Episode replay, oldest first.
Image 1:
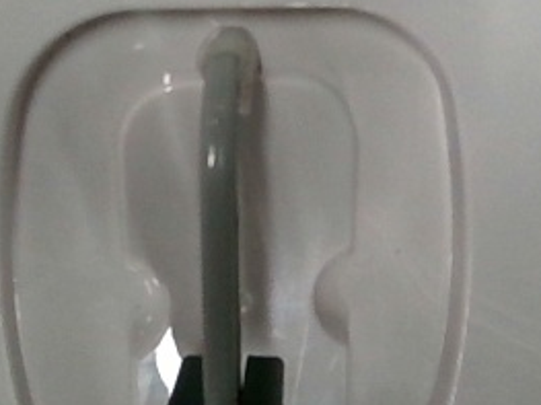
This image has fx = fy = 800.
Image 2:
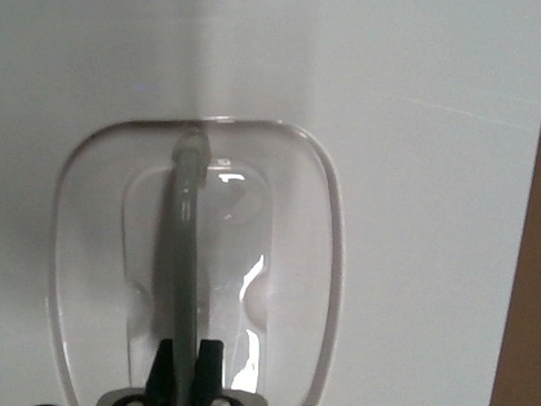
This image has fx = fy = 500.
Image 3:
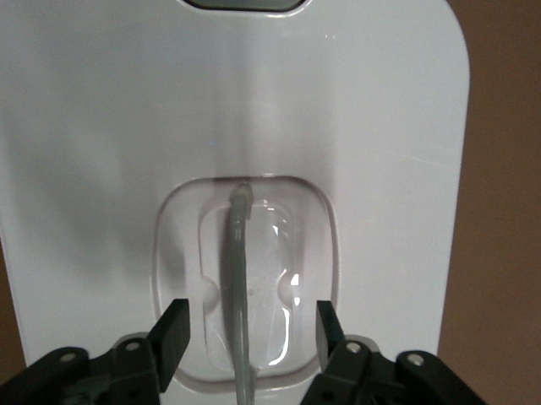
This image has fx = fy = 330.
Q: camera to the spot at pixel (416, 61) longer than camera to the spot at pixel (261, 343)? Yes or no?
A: No
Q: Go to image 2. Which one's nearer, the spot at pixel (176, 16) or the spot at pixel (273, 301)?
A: spot at pixel (176, 16)
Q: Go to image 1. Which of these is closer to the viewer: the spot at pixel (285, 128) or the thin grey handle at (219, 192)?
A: thin grey handle at (219, 192)
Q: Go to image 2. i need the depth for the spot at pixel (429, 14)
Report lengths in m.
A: 0.183
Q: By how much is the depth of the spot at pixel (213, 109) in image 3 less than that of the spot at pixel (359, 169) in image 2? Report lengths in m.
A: 0.028
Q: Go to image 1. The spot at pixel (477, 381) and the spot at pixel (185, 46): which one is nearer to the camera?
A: spot at pixel (185, 46)
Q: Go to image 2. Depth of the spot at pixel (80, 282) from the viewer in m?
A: 0.196
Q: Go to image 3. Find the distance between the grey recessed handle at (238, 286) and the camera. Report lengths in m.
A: 0.191
